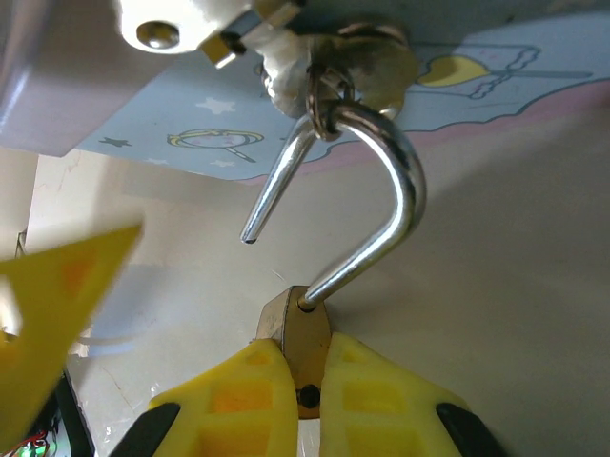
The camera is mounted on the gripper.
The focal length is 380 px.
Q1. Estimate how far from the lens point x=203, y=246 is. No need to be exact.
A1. Close to 16 centimetres.

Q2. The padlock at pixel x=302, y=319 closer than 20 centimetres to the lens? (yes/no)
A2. yes

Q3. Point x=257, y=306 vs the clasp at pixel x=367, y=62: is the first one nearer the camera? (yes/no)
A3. no

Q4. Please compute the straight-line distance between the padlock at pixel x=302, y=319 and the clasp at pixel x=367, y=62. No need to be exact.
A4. About 6 centimetres.

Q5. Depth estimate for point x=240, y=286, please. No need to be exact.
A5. It's about 14 centimetres away.

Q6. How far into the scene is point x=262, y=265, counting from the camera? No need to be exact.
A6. The depth is 13 centimetres.

